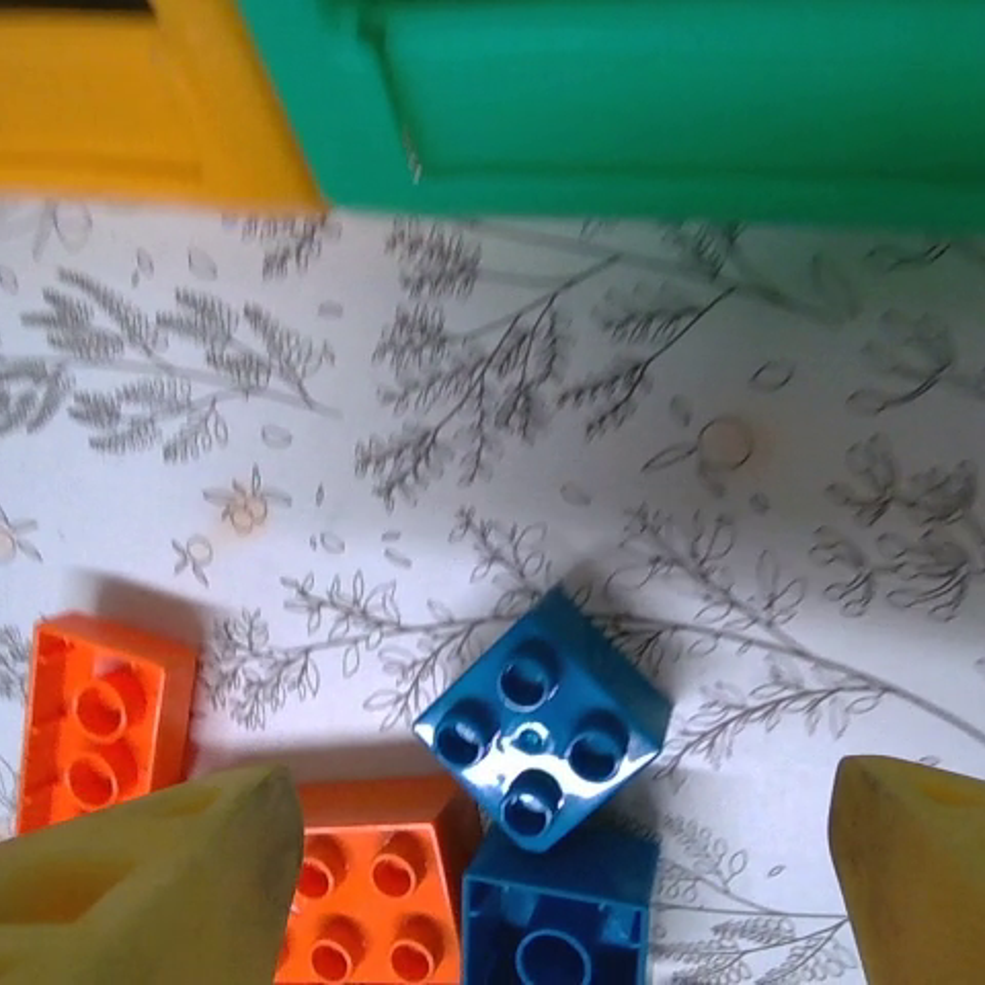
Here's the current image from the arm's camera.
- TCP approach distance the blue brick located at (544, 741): 0.033 metres
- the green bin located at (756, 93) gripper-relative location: right by 0.022 metres, up by 0.075 metres, forward by 0.034 metres
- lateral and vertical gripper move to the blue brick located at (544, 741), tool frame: left by 0.003 metres, down by 0.021 metres
